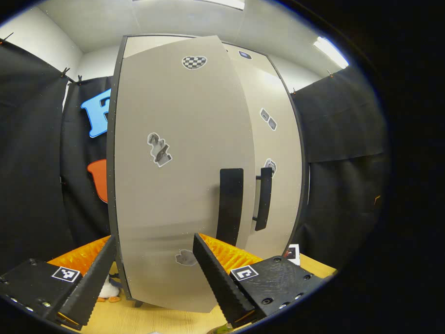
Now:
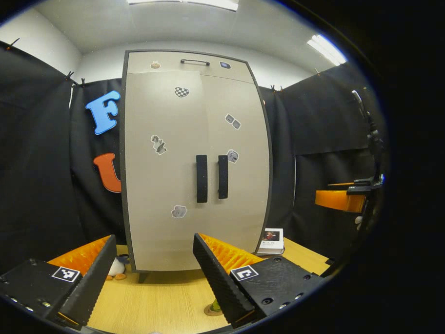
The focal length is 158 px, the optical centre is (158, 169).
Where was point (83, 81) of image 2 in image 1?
[80, 78]
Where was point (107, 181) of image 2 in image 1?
[101, 191]
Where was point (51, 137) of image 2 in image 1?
[40, 139]
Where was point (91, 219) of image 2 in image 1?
[84, 232]
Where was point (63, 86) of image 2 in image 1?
[57, 83]
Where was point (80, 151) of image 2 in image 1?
[72, 156]
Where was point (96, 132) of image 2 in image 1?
[91, 134]
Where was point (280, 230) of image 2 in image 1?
[296, 246]
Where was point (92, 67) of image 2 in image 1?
[92, 66]
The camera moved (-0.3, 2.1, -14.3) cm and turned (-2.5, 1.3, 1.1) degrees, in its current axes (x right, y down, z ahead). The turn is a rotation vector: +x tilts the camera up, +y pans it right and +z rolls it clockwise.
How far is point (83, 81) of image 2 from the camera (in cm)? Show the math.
Match in image 1: (80, 78)
Lens distortion: too large to triangulate
Depth by eye ~ 91.9 cm
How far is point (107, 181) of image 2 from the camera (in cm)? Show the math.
Match in image 1: (101, 191)
Lens distortion: too large to triangulate
Depth by eye ~ 102.9 cm
